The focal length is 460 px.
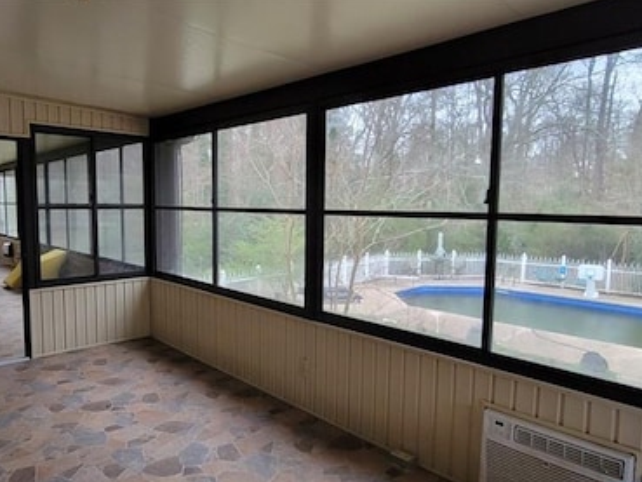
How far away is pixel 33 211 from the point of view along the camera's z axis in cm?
419

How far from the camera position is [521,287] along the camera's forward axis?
2.39 meters

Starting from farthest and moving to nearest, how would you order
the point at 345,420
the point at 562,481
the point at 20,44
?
the point at 345,420 > the point at 20,44 > the point at 562,481

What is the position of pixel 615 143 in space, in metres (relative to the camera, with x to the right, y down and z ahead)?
(1.25, -0.42, 2.10)

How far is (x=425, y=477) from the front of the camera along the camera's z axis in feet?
8.65

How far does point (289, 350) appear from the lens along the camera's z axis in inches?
138

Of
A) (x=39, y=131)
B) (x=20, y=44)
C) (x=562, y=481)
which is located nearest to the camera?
(x=562, y=481)

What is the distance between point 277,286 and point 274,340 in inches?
16.6

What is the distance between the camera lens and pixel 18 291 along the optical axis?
24.5 ft

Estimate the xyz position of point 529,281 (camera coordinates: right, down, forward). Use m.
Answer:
(1.01, 0.20, 2.36)

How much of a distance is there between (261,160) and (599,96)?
233 centimetres

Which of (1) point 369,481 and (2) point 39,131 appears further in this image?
(2) point 39,131

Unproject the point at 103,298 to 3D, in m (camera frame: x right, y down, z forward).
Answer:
(-2.29, 0.60, 4.70)

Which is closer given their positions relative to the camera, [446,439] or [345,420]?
[446,439]

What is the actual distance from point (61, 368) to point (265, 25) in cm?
348

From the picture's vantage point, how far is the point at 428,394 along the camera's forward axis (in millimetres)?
2689

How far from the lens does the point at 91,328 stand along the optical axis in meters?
4.61

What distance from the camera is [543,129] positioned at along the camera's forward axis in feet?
7.52

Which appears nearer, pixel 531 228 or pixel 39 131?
pixel 531 228

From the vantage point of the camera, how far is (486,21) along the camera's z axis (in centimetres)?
228

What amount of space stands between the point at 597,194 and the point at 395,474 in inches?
70.3

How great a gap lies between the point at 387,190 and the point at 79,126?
3.22m

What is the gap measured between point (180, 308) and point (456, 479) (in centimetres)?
303
